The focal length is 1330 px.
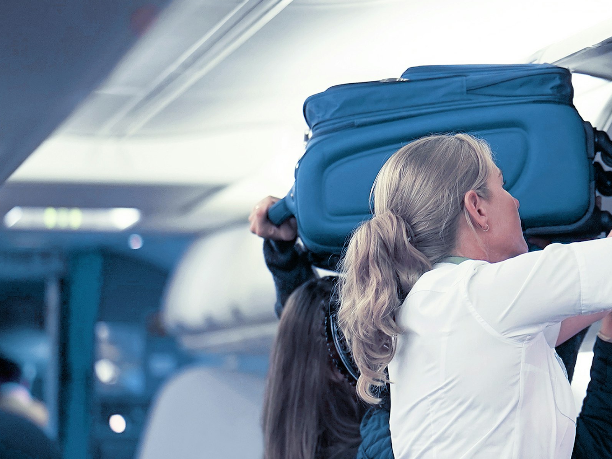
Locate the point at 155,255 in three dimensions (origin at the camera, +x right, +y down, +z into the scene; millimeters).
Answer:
(-1619, 292, 14727)

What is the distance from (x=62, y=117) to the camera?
362 centimetres

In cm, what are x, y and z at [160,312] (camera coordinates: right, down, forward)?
(-157, 91, 1470)

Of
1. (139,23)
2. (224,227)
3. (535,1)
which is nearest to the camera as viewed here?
(139,23)

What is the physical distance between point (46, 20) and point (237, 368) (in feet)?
35.9

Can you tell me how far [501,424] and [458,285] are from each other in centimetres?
30

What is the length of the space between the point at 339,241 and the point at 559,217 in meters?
0.64

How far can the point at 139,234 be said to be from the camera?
1228 centimetres

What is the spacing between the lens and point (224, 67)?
23.7ft

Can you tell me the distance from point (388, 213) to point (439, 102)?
0.77m

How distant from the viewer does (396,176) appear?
2.93 metres

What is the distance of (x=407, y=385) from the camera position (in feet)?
9.27

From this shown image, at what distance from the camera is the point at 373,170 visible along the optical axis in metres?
3.65

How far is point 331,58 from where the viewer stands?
704 centimetres

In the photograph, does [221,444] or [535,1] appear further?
[221,444]

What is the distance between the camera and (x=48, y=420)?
46.5 ft

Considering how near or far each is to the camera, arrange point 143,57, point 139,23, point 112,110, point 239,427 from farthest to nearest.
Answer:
point 239,427, point 112,110, point 143,57, point 139,23

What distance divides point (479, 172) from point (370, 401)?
22.2 inches

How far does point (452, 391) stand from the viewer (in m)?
2.70

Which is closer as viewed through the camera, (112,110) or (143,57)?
(143,57)

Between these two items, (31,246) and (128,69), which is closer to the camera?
(128,69)

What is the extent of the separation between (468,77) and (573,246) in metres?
1.10

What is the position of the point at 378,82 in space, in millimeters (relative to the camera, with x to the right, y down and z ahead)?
(205, -409, 3728)
